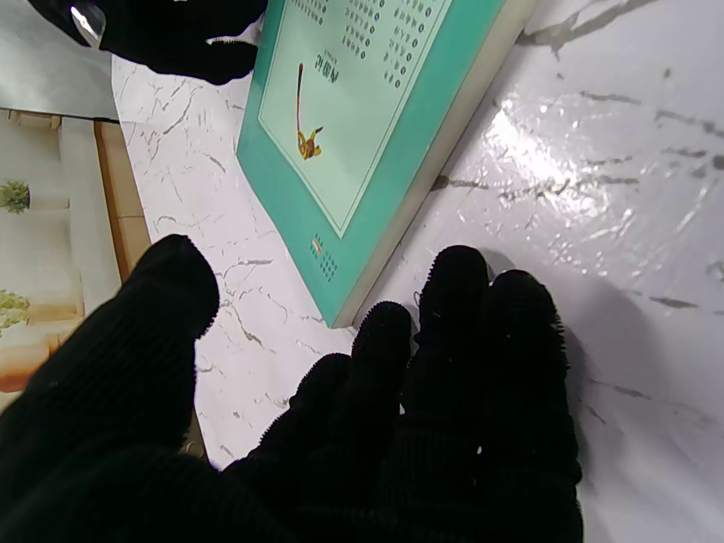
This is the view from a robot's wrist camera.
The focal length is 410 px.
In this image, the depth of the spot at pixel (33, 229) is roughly 69.8cm.
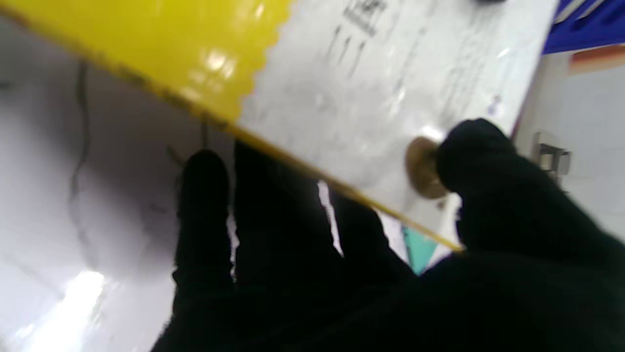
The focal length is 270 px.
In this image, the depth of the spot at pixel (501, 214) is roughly 6.1cm.
